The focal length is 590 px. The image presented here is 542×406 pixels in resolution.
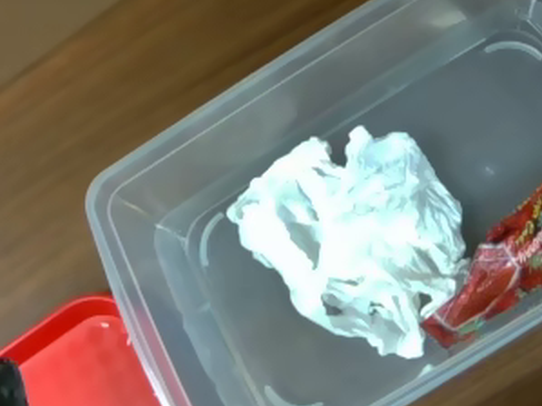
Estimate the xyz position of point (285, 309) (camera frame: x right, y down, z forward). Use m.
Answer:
(0.010, 0.069, 0.391)

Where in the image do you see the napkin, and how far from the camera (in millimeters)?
(348, 241), 358 millimeters

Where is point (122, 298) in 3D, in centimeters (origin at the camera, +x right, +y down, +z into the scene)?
(-7.7, 4.9, 31.5)

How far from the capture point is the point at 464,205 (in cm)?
37.6

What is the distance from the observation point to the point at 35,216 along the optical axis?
0.468 meters

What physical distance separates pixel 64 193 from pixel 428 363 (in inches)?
11.74

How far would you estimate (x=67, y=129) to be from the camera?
482mm

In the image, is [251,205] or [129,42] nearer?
[251,205]

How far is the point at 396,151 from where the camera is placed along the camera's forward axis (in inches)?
14.43

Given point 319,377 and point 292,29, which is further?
point 292,29

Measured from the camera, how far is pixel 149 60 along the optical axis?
1.568 ft

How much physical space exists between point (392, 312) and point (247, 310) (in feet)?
0.321

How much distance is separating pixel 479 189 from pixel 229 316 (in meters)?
0.185

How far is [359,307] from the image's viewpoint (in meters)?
0.365

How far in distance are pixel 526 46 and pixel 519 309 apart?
0.599ft

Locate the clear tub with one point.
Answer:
[528,104]

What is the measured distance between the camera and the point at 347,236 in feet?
1.176

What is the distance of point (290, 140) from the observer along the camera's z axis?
40.8cm

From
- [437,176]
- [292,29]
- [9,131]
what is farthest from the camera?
[9,131]
